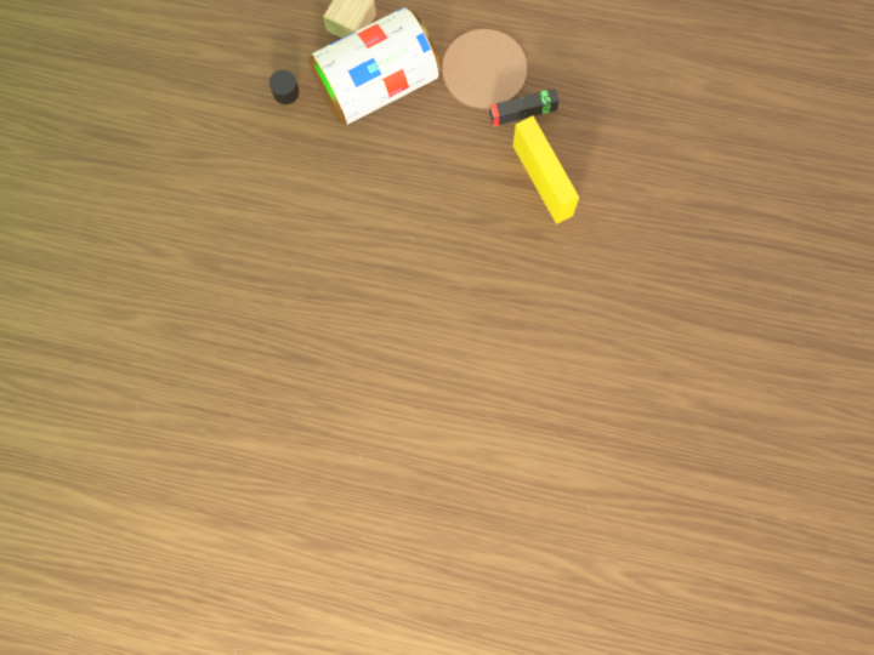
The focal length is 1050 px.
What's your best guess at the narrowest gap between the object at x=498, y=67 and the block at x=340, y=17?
approximately 8cm

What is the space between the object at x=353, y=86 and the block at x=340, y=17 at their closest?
approximately 1cm

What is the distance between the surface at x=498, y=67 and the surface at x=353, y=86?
approximately 16cm

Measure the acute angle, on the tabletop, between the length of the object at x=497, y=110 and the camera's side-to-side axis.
approximately 15°

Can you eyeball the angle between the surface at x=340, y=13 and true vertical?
approximately 90°

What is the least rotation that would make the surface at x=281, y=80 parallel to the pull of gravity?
approximately 90°

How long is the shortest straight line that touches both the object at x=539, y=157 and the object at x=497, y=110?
approximately 2cm

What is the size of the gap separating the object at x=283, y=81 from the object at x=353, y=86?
approximately 2cm

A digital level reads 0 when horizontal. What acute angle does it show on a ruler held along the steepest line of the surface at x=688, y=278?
approximately 0°

